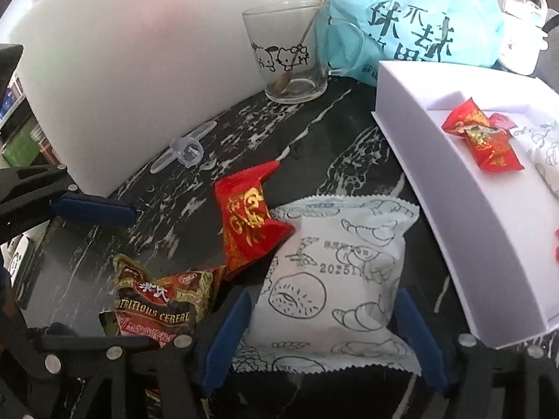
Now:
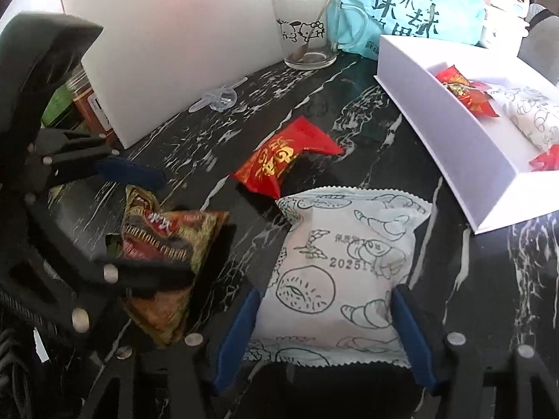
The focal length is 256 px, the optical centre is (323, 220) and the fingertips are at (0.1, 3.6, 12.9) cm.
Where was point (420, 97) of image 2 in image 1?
[424, 151]
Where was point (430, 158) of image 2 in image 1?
[436, 244]
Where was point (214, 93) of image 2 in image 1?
[179, 143]
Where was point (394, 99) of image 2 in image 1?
[394, 150]
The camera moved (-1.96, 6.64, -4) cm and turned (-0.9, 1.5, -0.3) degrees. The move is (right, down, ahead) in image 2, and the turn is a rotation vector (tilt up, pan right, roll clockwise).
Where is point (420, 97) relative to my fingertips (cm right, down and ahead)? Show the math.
In image 1: (424, 151)
Lens distortion: too large to triangulate
Depth ≈ 18.9 cm
Right of the camera ≈ 8.3 cm
Down from the camera ≈ -10.5 cm
From the fingertips = (right, down, depth) − fingertips = (8.3, -10.5, 18.9) − (0.1, 3.6, 12.9) = (8.2, -14.1, 6.0) cm
Would the fingertips close on that exact spot? no
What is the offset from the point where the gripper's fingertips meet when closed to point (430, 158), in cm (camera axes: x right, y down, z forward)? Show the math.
In image 1: (436, 244)
Lens distortion: too large to triangulate
Depth ≈ 19.7 cm
Right of the camera ≈ 9.0 cm
Down from the camera ≈ -5.2 cm
From the fingertips = (right, down, depth) − fingertips = (9.0, -5.2, 19.7) − (0.1, 3.6, 12.9) = (8.9, -8.8, 6.8) cm
Would the fingertips close on that exact spot? no
